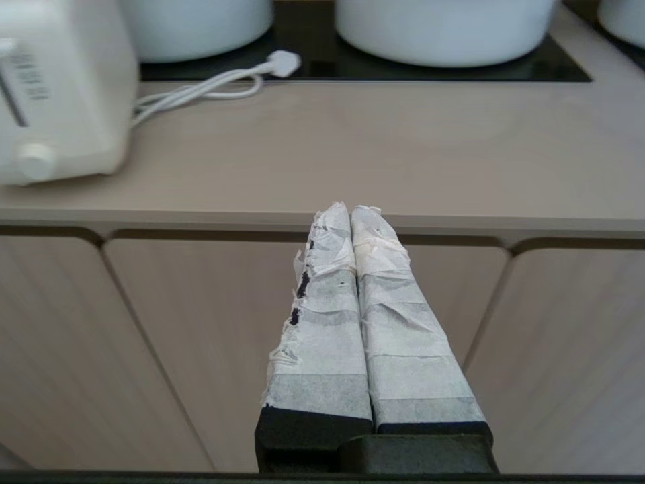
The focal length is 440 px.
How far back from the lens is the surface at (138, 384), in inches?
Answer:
25.3in
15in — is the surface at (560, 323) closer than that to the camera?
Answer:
No
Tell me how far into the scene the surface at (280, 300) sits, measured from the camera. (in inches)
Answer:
19.3in
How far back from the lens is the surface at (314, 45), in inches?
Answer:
26.4in
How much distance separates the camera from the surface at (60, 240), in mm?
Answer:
434mm
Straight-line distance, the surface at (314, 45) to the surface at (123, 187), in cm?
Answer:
38.9cm
